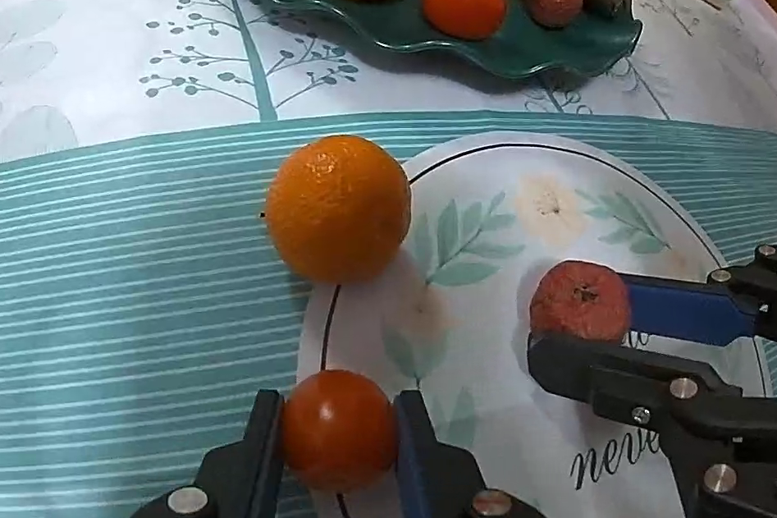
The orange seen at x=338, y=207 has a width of 0.038 m.
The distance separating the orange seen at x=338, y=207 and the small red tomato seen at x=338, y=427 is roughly 0.051 m.
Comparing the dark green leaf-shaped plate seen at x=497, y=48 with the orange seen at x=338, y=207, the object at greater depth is the dark green leaf-shaped plate.
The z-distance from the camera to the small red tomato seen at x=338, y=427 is 0.101 m.
